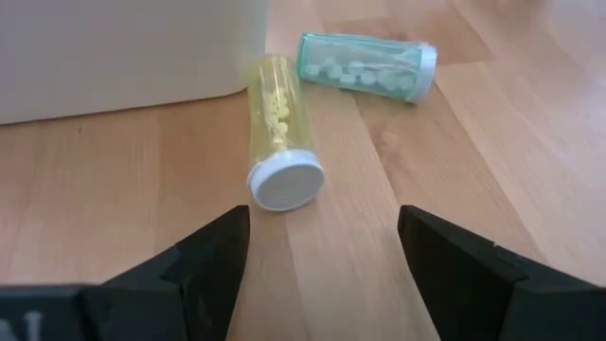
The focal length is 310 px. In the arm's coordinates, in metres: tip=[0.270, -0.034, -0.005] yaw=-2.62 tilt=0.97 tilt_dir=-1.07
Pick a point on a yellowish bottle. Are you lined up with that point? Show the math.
Yellowish bottle: at (287, 173)
Going straight down, the gripper lands at: (329, 232)
Gap right in the picture ≈ -0.017 m
Gap up in the picture ≈ 0.011 m
Picture right, in the arm's axes = (cos(yaw), sin(yaw)) = (cos(-2.62), sin(-2.62)) = (-0.867, -0.498)
Picture up, in the arm's axes = (-sin(yaw), cos(yaw)) = (0.498, -0.867)
Move = gap right * picture right + gap up * picture up = -0.017 * (-0.867, -0.498) + 0.011 * (0.498, -0.867) = (0.020, -0.001) m
Goal = tip + move = (0.270, -0.034) + (0.020, -0.001) = (0.290, -0.035) m
Length of the move = sqrt(0.020^2 + (-0.001)^2) = 0.02002 m
Lined up (within 0.02 m)? 0.02002 >= 0.02, so no
